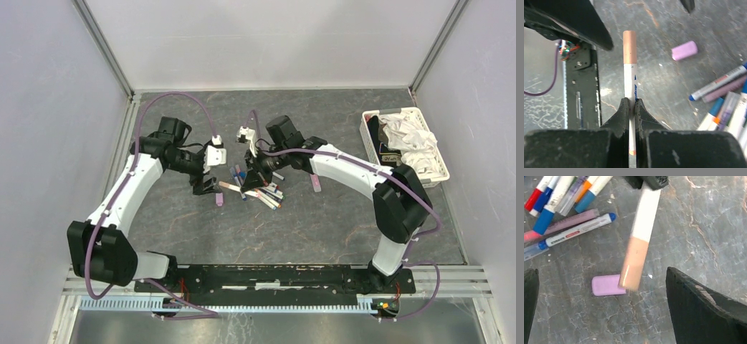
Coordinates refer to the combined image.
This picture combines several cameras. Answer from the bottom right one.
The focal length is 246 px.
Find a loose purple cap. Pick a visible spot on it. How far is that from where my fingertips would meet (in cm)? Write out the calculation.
Where the fingertips would meet: at (601, 273), depth ~ 14.9 cm
Loose purple cap: at (607, 285), depth ~ 29.1 cm
Ahead = object depth - fingertip depth = 29.1 - 14.9 = 14.2 cm
Right of the fingertips ~ 0.5 cm
Down from the fingertips ~ 3.1 cm
Distance = sqrt(ahead**2 + right**2 + down**2) = sqrt(14.2**2 + 0.5**2 + 3.1**2) = 14.5 cm
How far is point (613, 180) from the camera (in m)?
0.311
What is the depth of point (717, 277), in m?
0.295
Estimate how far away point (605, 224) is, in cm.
30.3
